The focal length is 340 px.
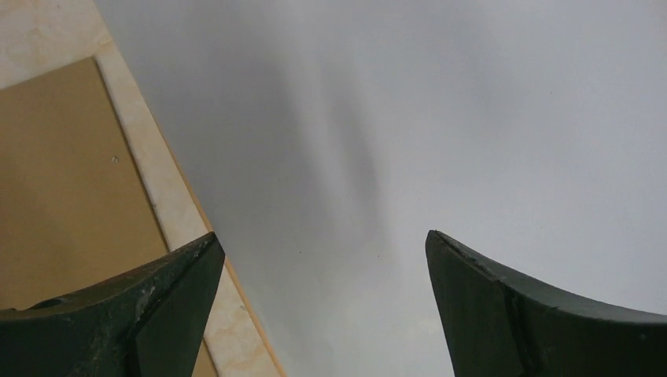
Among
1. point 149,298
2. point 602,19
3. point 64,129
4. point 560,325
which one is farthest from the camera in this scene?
point 64,129

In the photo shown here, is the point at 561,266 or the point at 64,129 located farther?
the point at 64,129

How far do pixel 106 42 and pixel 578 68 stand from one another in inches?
12.64

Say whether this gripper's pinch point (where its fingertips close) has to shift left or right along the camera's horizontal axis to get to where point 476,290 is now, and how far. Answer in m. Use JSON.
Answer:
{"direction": "right", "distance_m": 0.046}

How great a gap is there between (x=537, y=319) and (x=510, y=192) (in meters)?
0.180

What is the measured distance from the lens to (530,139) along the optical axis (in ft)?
0.728

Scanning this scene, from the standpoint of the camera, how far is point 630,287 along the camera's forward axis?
0.234 m

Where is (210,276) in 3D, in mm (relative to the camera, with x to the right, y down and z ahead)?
(-48, 33, 131)

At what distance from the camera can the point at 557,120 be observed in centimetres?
21.7

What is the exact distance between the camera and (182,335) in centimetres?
10.6

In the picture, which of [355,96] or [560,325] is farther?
[355,96]

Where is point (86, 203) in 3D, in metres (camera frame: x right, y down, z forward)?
(-0.202, 0.010, 0.275)

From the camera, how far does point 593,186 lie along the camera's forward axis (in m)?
0.223

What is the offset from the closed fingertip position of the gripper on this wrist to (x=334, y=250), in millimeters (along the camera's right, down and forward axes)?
(5, 24, 107)

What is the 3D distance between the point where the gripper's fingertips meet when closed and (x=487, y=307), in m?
0.074

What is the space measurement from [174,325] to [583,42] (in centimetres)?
26.2

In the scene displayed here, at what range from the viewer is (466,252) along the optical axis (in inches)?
4.51

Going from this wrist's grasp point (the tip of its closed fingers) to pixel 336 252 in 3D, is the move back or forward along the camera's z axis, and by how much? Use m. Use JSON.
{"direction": "forward", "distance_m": 0.108}

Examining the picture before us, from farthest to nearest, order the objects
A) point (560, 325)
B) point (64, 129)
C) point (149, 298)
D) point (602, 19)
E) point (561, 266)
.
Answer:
point (64, 129) → point (561, 266) → point (602, 19) → point (149, 298) → point (560, 325)

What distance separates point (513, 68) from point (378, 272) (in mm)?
166

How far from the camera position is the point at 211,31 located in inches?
9.12

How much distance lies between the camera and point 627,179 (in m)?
0.220

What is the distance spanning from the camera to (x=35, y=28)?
248 mm

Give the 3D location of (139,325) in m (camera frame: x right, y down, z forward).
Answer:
(-0.048, 0.033, 0.083)

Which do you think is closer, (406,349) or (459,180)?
(459,180)

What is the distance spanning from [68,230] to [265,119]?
19.9 centimetres

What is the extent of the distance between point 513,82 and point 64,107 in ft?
1.066
